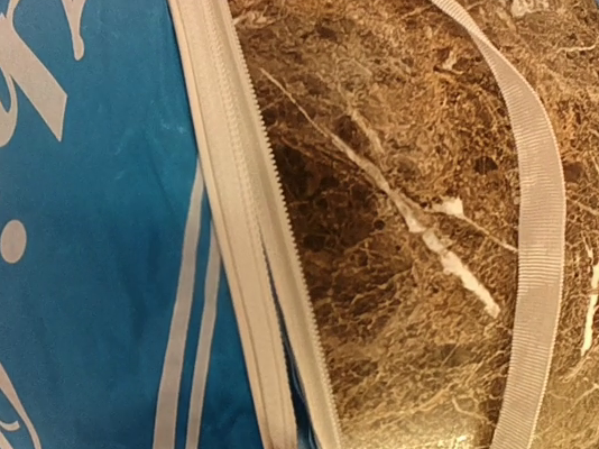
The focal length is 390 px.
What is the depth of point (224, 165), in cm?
10.3
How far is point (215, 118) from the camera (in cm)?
10.3
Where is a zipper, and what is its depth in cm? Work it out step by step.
Location: (260, 255)
Opposite edges: (227, 271), (299, 255)
Span in the image = √((299 − 227)² + (271 − 255)²) = 74 px
Real span ≈ 2.0 cm
Depth = focal length × real span ÷ span in the image = 390 × 2.0 ÷ 74 = 10.5 cm
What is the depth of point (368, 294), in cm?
11.8
